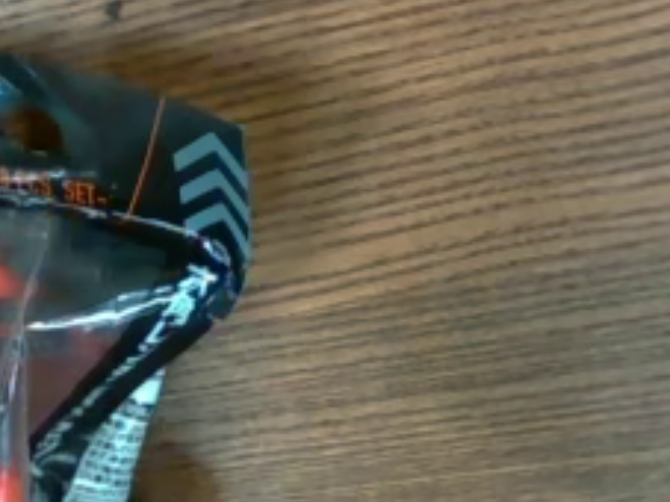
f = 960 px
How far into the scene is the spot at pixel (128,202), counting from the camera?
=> roughly 6.0 inches
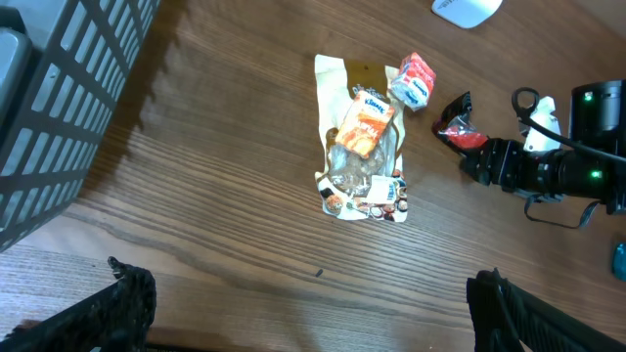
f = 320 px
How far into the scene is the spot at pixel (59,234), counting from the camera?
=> roughly 13.5 inches
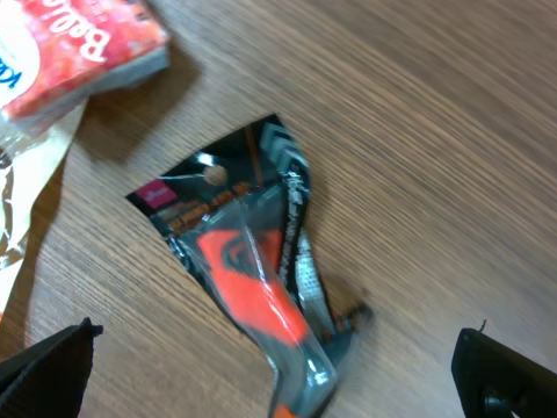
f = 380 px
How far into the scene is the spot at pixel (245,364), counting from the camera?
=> roughly 7.3 inches
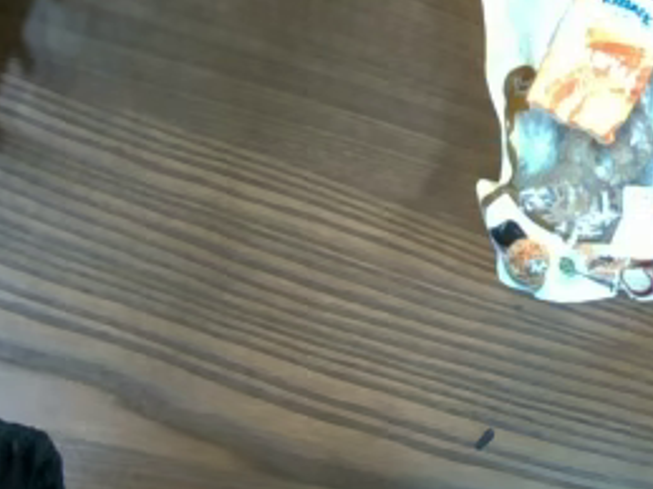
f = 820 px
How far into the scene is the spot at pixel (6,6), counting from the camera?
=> roughly 15.4 inches
